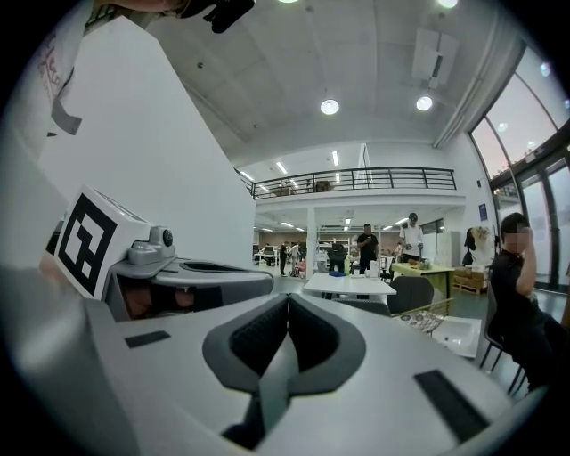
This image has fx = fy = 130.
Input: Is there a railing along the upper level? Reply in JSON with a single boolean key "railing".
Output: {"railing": true}
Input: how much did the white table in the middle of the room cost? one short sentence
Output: The photo doesn't show what the table cost, so I can't tell.
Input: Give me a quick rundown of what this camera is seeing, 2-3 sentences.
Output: It's a fisheye view from a gripper, with its grey body and dark jaws up close and a white cube with a black-and-white marker on the left. Behind it is a bright, high-ceilinged workspace with tables, chairs and several people, plus a railed upper level. A man in dark clothes sits at the right near tall windows.
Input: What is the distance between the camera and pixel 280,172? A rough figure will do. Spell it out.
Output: Seven hundred twenty-four centimetres
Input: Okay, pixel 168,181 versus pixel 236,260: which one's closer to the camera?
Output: Pixel 168,181
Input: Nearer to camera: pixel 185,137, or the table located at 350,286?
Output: The table located at 350,286
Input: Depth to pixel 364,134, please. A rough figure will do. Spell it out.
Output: Three hundred ninety-two centimetres
